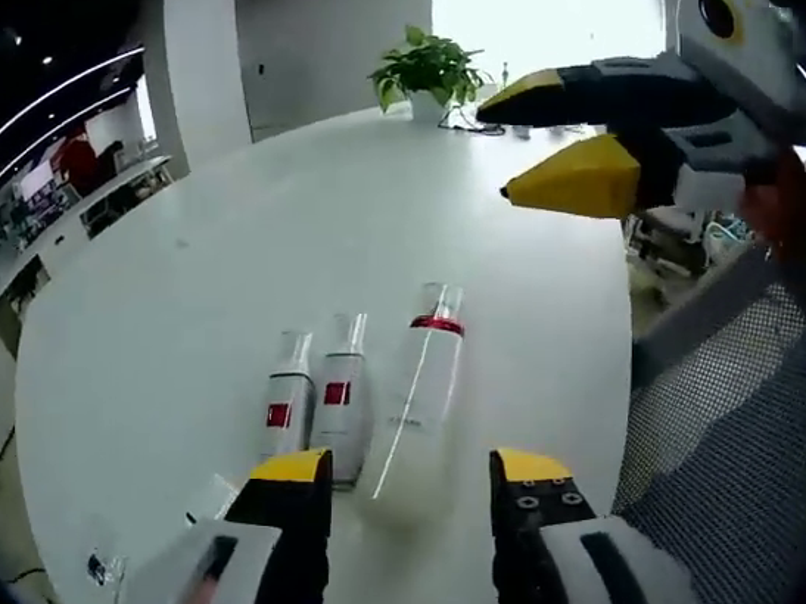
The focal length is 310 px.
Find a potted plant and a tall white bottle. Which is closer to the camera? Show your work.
Potted plant: pixel (429, 69), depth ≈ 77.5 cm
Tall white bottle: pixel (344, 414), depth ≈ 16.7 cm
Depths: 16.7 < 77.5
Answer: tall white bottle
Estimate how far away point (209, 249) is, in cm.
37.1
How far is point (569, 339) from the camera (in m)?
0.231
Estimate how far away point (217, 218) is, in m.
0.448
